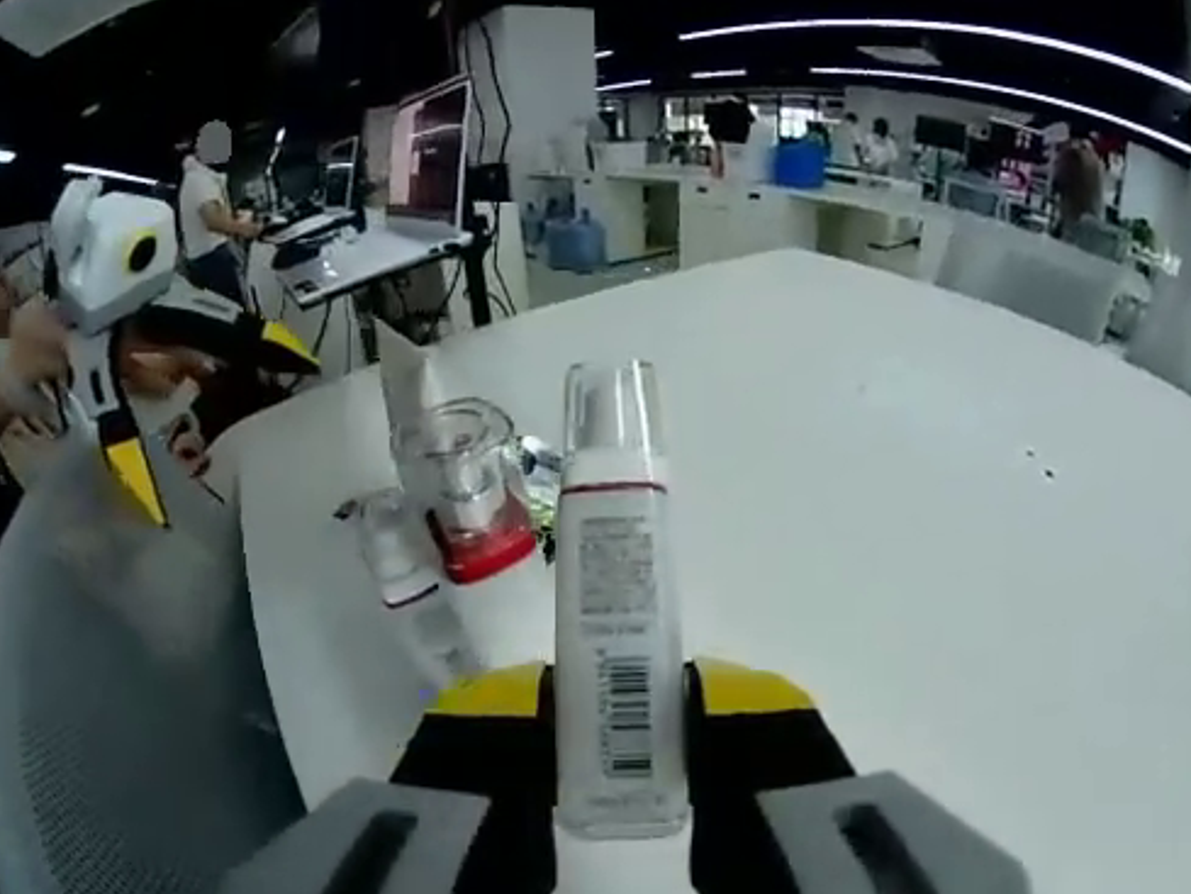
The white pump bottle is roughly 2.6 centimeters across.
